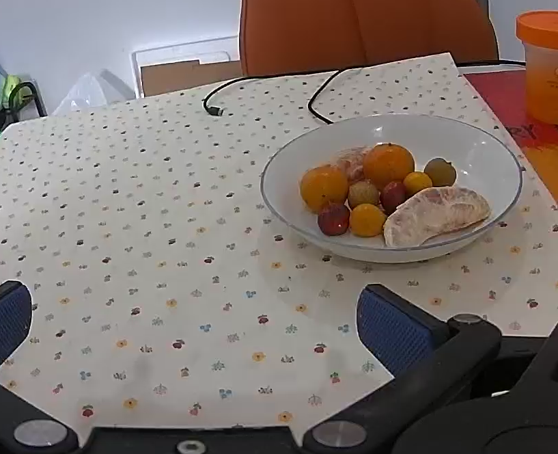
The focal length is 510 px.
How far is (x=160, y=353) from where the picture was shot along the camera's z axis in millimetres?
313

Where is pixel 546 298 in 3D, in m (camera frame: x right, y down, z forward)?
(0.178, 0.051, 0.304)

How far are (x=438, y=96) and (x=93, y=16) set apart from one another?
164.8cm

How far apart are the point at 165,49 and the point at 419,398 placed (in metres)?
1.978

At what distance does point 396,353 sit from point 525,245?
0.919 feet

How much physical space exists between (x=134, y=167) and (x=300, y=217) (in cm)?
23.6

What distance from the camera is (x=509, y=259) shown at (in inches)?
13.43

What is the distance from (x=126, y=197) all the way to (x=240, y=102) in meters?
0.238

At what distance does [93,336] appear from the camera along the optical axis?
329 mm

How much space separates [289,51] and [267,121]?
0.234 metres

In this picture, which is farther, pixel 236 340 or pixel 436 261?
pixel 436 261

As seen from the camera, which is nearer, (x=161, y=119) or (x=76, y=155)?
(x=76, y=155)

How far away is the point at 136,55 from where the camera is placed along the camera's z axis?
1.866 meters

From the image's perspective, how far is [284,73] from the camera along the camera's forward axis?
0.769 meters

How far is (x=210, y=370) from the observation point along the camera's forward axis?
0.299 m

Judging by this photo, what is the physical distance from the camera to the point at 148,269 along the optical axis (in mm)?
390

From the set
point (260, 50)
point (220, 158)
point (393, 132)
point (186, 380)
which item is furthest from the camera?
point (260, 50)

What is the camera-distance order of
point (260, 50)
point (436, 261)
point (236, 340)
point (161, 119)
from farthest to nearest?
point (260, 50) → point (161, 119) → point (436, 261) → point (236, 340)

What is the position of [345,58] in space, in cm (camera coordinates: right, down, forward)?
(12.0, -28.3, 83.7)

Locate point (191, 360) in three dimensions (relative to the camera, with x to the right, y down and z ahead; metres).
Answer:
(-0.052, 0.084, 0.307)

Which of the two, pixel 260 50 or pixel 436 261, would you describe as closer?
pixel 436 261

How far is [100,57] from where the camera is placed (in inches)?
74.28

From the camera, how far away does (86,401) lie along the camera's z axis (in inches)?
11.00
